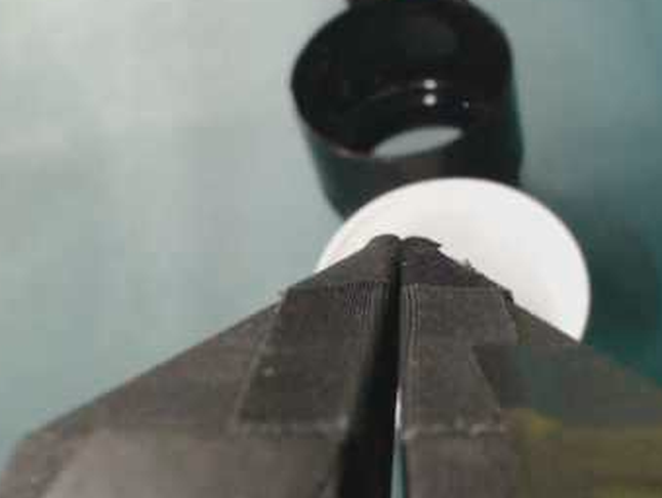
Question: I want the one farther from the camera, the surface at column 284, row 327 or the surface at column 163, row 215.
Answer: The surface at column 163, row 215.

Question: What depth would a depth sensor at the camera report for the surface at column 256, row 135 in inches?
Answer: Roughly 19.4 in.

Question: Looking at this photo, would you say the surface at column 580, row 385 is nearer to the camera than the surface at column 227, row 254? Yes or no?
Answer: Yes.

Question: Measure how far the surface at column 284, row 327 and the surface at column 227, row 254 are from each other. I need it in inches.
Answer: Roughly 14.6 in.

